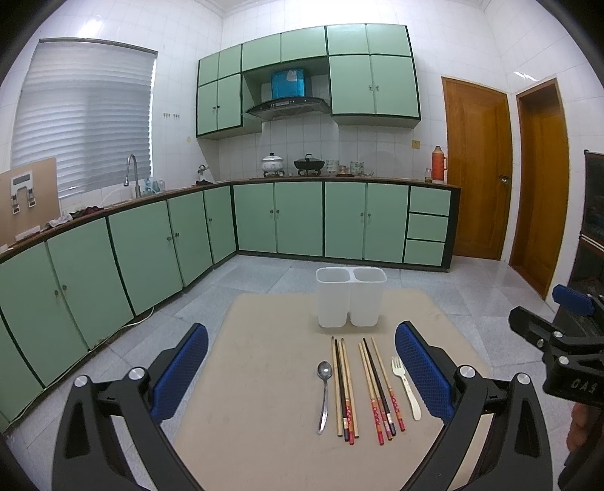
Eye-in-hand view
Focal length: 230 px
Quick check: the white two-compartment utensil holder at [355, 290] wider than 3 in?
(A) No (B) Yes
-> (B) Yes
Is it the black chopstick at [387, 409] or the metal spoon that's farther from the camera?
(A) the black chopstick (B) the metal spoon
-> (B) the metal spoon
Find the depth of the sink tap.
(A) 57.7 in (B) 28.5 in (C) 14.0 in (D) 6.9 in
-> (A) 57.7 in
How distant is the sink tap at [137, 188] from the white two-compartment utensil holder at [355, 290]?
(A) 6.9 in (B) 15.2 in (C) 33.3 in (D) 73.3 in
-> (D) 73.3 in
